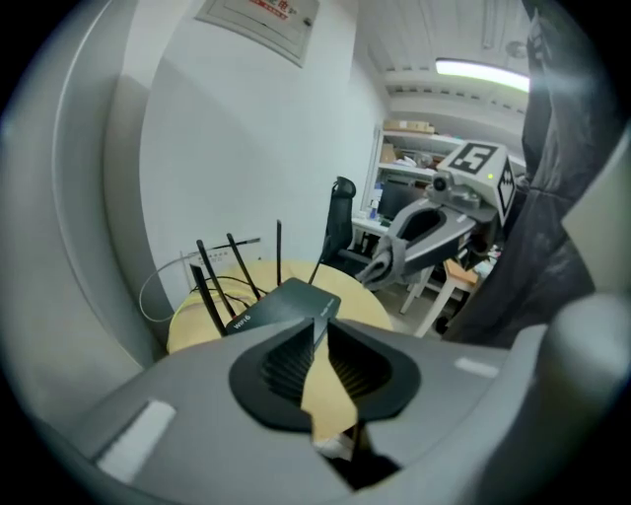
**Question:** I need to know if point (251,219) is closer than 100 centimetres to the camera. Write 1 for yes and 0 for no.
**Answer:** 1

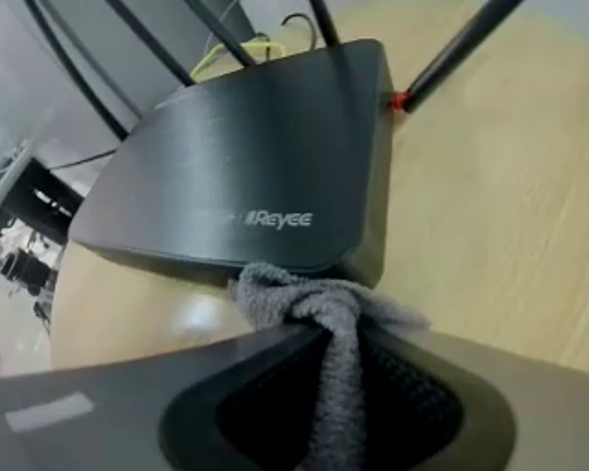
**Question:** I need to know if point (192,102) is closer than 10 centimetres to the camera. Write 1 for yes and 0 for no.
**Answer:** 0

